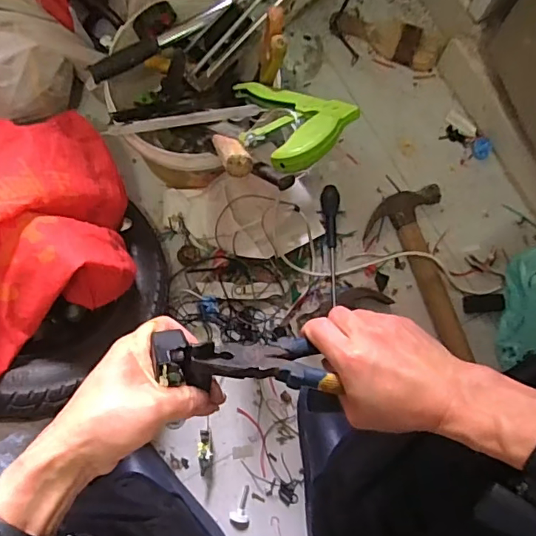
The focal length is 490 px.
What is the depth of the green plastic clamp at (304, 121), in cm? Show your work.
Edge pixels: (233, 88), (359, 115)
Actual span across the line of sight: about 14.9 cm
Apparent span = sqrt((359 - 233)^2 + (115 - 88)^2) = 129 px
Depth = focal length * actual span / apparent span = 490 * 14.9 / 129 = 56.6 cm
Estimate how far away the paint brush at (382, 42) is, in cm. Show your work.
Edge pixels: (335, 19), (439, 58)
Actual span across the line of sight: about 17.9 cm
Apparent span = sqrt((439 - 335)^2 + (58 - 19)^2) = 111 px
Depth = focal length * actual span / apparent span = 490 * 17.9 / 111 = 79.0 cm
